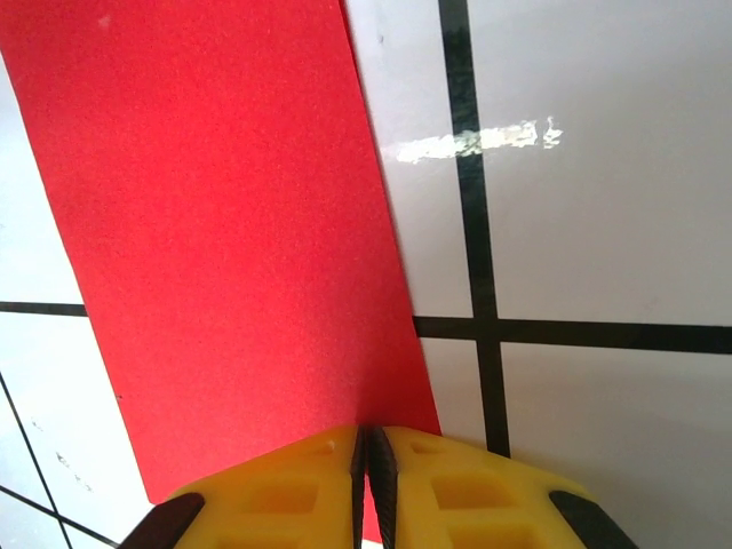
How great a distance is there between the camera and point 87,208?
0.115 metres

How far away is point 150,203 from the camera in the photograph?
0.102m

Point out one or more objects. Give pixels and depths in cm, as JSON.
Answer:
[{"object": "paper", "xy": [229, 229], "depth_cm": 9.3}]

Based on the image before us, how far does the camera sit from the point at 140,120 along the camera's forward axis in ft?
0.315

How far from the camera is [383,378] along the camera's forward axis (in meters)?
0.086

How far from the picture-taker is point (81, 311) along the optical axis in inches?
5.25

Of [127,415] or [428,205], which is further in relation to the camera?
[127,415]

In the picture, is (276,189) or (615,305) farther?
(276,189)

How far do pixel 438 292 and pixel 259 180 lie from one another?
0.130ft

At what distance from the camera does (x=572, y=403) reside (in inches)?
2.73

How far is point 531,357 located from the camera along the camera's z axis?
0.070 metres

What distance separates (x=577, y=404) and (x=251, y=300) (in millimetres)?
65

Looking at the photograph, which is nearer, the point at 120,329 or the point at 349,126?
the point at 349,126

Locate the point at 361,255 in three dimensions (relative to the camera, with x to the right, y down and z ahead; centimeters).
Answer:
(-0.1, -0.4, 7.9)

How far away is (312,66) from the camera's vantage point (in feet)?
0.238

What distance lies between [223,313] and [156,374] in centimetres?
3.8

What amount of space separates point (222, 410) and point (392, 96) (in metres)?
0.085

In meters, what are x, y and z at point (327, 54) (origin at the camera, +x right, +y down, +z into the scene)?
(-0.006, -0.035, 0.071)
